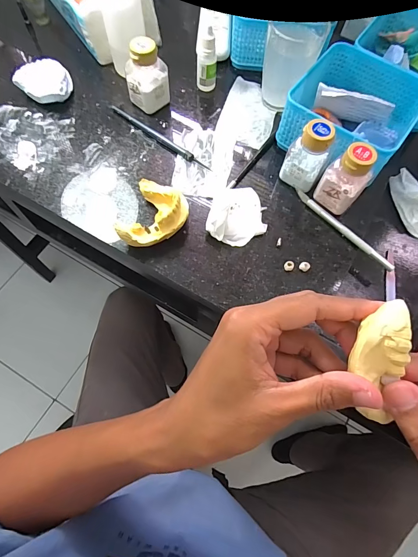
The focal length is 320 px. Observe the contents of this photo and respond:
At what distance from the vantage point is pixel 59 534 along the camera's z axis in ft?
0.81

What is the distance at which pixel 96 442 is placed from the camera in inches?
8.85

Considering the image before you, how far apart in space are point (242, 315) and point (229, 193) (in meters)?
0.21

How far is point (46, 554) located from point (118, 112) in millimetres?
444

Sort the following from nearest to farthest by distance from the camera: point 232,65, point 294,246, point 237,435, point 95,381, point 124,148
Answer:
point 237,435 → point 294,246 → point 124,148 → point 232,65 → point 95,381

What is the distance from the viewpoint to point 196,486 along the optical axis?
37.2 centimetres

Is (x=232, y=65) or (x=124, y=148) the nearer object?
(x=124, y=148)

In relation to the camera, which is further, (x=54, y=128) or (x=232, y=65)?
(x=232, y=65)

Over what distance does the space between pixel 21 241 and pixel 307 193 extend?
86.5 cm

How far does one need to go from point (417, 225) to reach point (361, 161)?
0.432ft

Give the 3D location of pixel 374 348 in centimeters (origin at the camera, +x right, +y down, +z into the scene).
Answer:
(8.7, 3.7, 16.7)

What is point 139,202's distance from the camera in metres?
0.36

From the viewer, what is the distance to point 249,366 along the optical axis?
0.18 metres

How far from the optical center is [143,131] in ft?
1.30

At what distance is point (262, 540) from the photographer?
364 mm

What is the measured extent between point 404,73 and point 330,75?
8.3cm

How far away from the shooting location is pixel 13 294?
3.882 ft

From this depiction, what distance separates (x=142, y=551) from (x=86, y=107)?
0.49m

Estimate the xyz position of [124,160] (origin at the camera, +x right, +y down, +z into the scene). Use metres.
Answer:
(-0.101, -0.141, 0.379)

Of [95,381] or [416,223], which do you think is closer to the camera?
[416,223]

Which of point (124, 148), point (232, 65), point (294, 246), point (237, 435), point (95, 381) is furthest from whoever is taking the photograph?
point (95, 381)

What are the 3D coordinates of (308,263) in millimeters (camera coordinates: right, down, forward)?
(103, -15, 330)

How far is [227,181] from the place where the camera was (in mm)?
370
